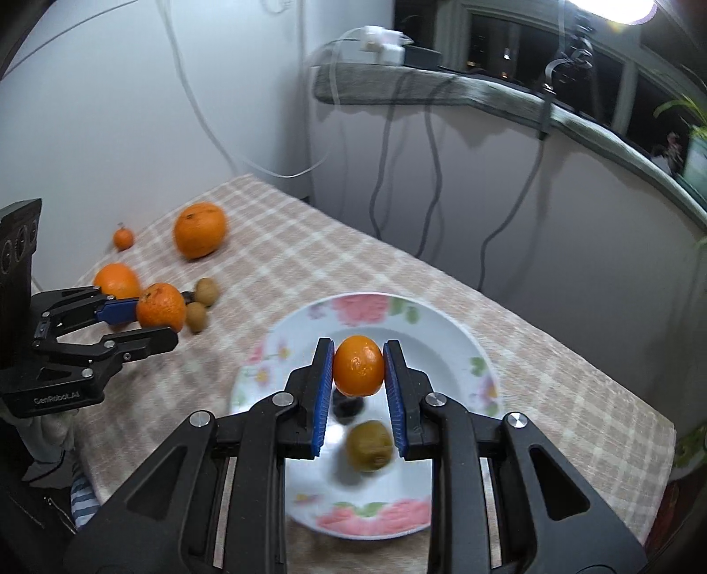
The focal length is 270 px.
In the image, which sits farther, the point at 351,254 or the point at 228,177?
the point at 228,177

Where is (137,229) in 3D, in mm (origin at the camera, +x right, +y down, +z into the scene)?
(-366, -83, 343)

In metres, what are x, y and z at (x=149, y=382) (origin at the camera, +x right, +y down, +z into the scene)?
(-0.185, 0.093, 0.180)

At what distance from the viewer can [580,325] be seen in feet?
1.112

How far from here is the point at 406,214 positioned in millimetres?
491

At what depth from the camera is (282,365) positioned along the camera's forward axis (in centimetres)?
18.4

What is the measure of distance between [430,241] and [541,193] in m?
0.229

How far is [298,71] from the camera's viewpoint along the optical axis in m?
0.424

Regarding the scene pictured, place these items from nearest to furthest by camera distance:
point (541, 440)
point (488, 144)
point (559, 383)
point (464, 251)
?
point (541, 440), point (559, 383), point (488, 144), point (464, 251)

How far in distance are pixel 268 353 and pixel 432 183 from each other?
367 mm

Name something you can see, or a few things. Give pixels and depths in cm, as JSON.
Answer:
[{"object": "plate", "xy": [446, 322], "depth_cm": 19.8}, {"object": "small orange fruit", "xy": [358, 371], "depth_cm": 10.8}]

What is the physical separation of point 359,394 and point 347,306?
106 mm

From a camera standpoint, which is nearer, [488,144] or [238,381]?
[238,381]

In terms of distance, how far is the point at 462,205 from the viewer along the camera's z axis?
40.2 centimetres

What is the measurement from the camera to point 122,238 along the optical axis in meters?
0.301

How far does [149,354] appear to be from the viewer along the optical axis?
0.125 metres

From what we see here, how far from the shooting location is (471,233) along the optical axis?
16.43 inches

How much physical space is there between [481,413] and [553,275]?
1.023 feet
